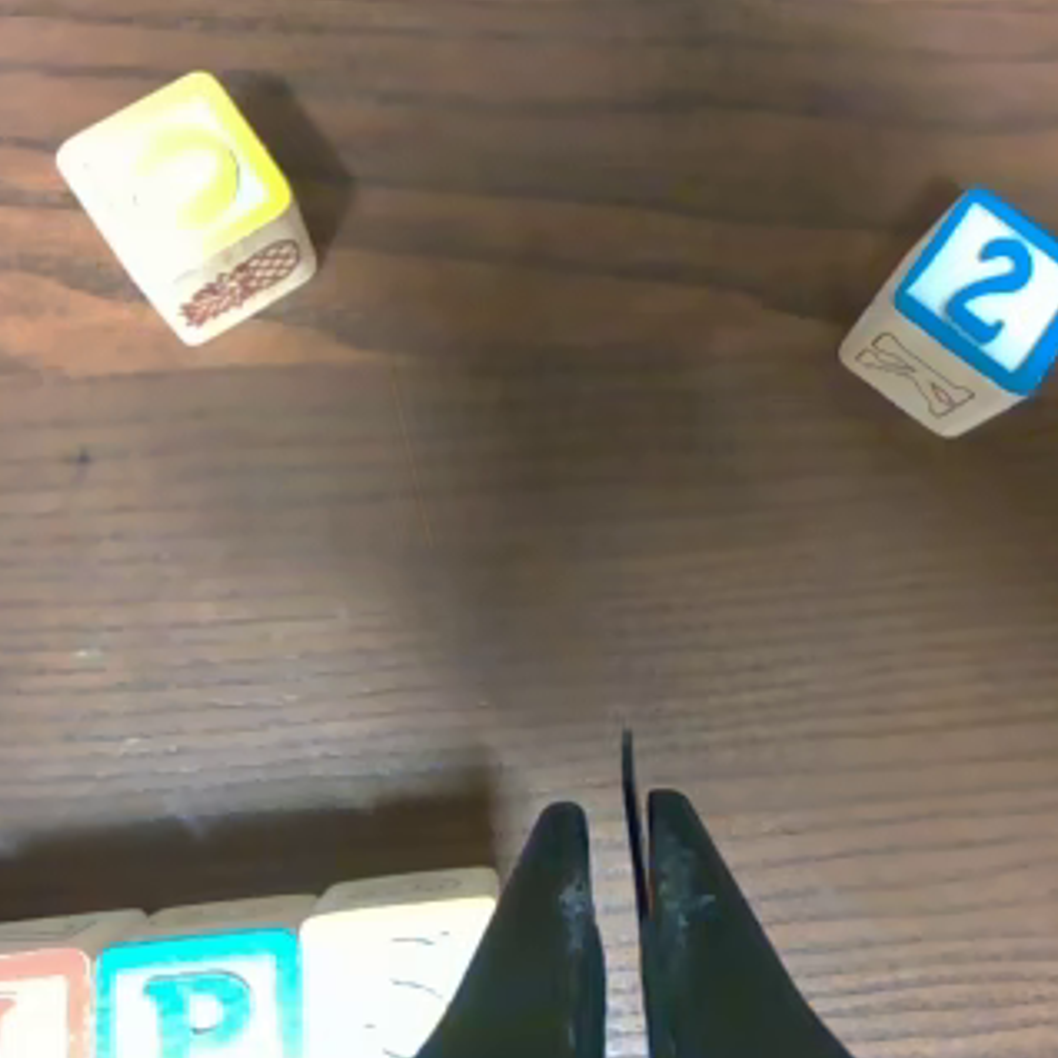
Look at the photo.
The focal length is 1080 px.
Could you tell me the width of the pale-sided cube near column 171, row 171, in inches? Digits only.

1.1

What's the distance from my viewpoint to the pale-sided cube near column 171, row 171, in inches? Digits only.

7.0

